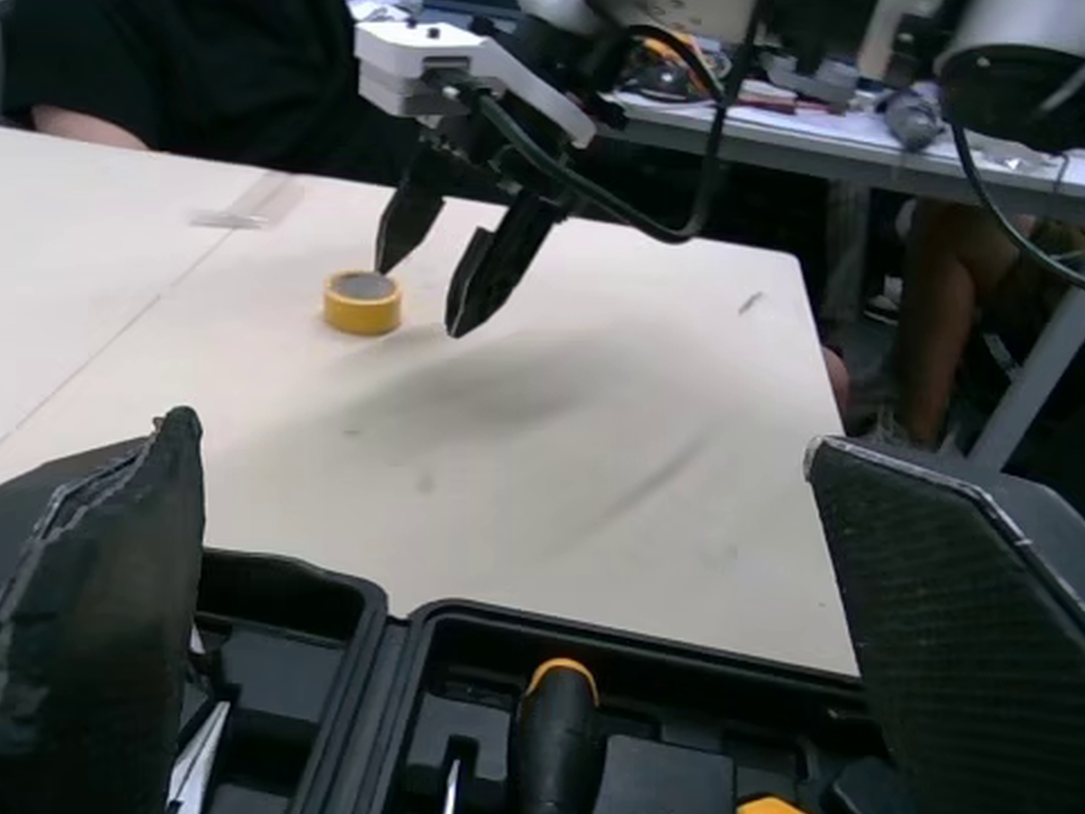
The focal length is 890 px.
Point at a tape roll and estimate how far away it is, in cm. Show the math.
Pixel: (362, 301)
Opposite edges: (323, 303), (400, 303)
Span in pixels = 400 - 323 = 77 px
Physical span ≈ 4.3 cm
Distance = focal length · physical span / span in pixels = 890 · 4.3 / 77 = 49.7 cm
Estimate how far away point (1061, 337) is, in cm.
127.2
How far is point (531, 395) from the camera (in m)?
0.46
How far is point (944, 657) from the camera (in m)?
0.07
